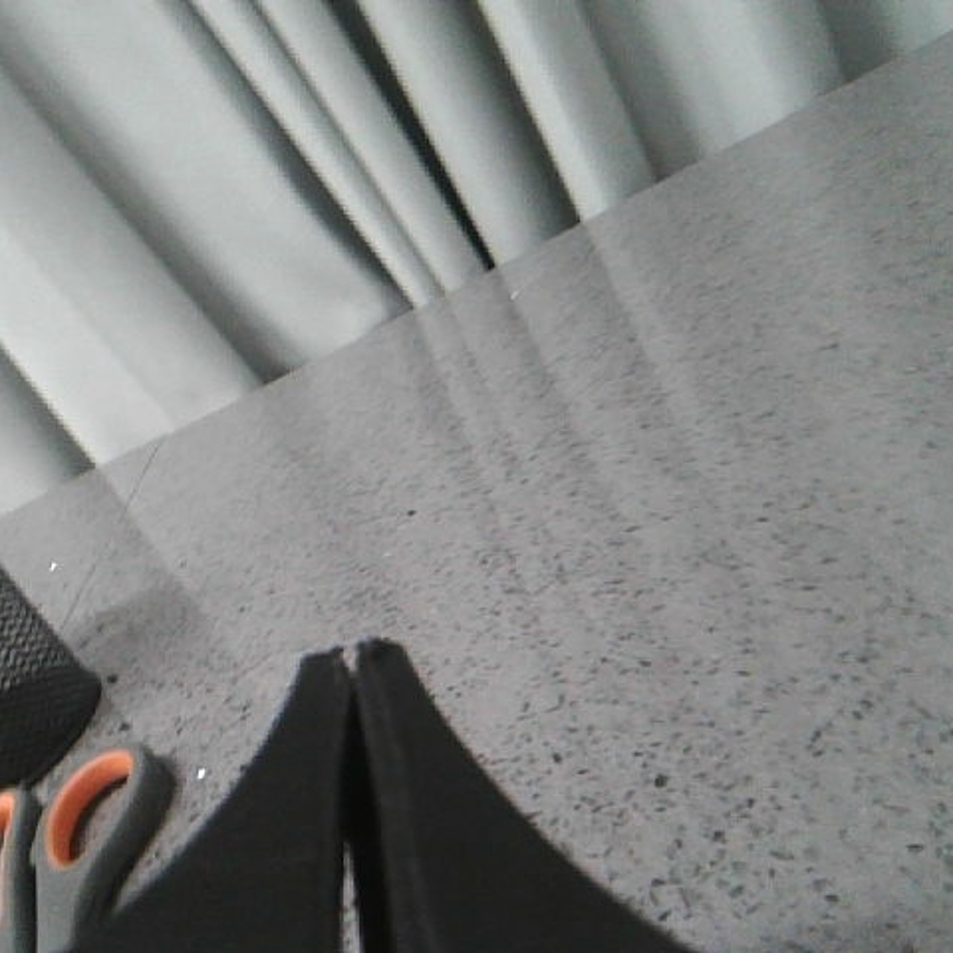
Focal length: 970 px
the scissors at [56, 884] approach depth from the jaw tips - 11.2 centimeters.
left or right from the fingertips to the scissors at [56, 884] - Left.
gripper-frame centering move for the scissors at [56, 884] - Left 8.1 centimeters, then down 13.3 centimeters.
